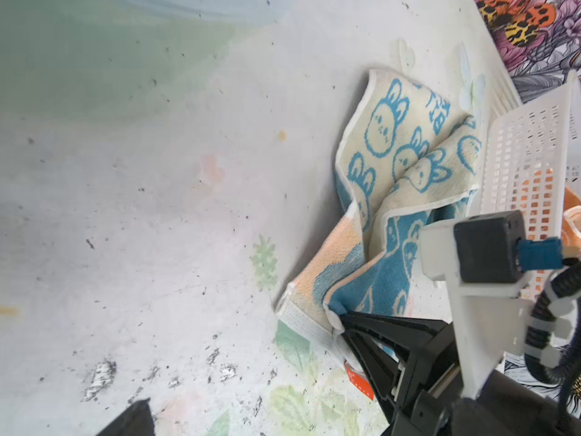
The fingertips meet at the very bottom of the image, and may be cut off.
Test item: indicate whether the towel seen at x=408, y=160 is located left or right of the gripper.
right
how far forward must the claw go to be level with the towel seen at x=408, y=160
0.257 metres
